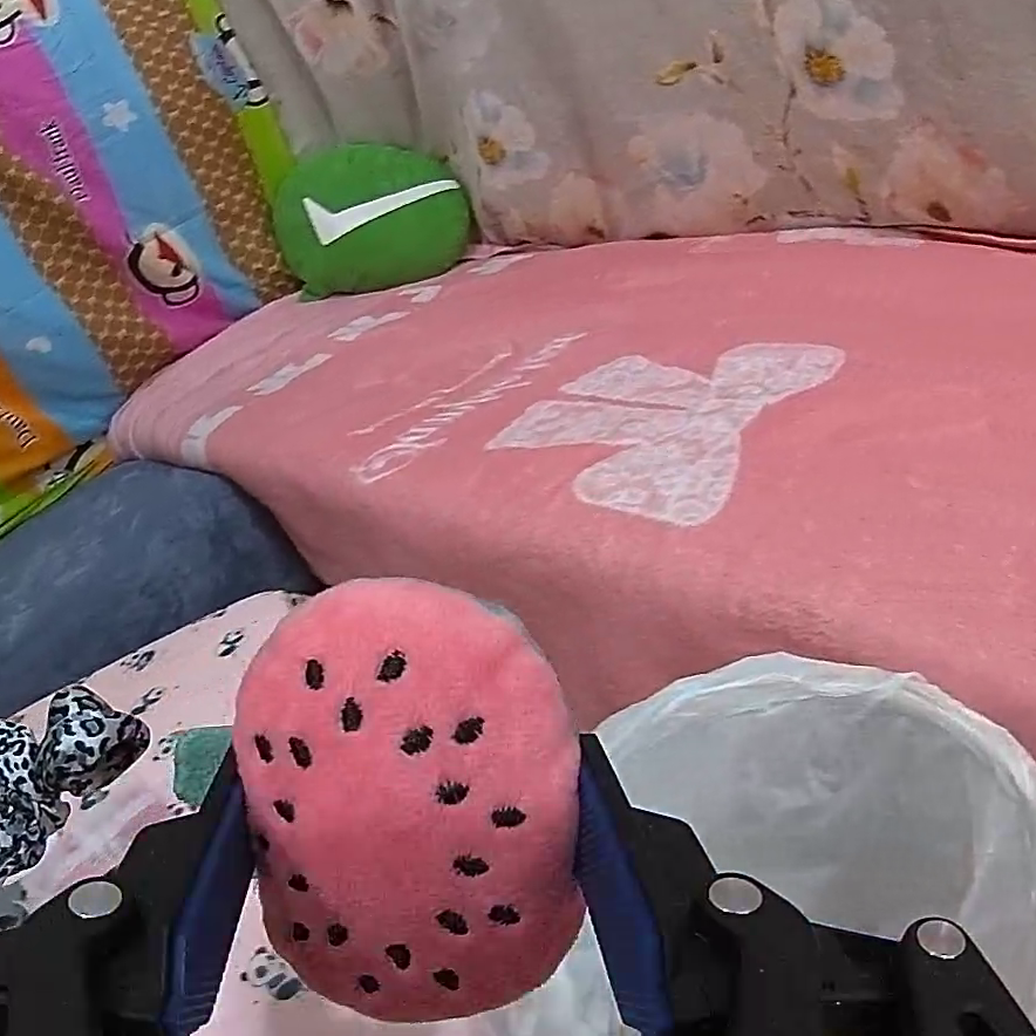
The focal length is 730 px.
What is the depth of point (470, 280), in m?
1.030
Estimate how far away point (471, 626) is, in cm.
10.7
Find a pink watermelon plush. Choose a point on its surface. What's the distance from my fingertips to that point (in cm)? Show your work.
Where the fingertips would meet: at (420, 780), depth ≈ 12.9 cm
Pink watermelon plush: at (410, 799), depth ≈ 9.9 cm
Ahead = object depth - fingertip depth = 9.9 - 12.9 = -3.0 cm
Right of the fingertips ≈ -0.2 cm
Down from the fingertips ≈ -0.6 cm
Total distance = √(ahead² + right² + down²) = √((-3.0)² + (-0.2)² + (-0.6)²) = 3.1 cm
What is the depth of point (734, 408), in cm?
49.3
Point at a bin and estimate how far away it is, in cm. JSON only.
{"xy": [867, 788], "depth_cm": 32.1}
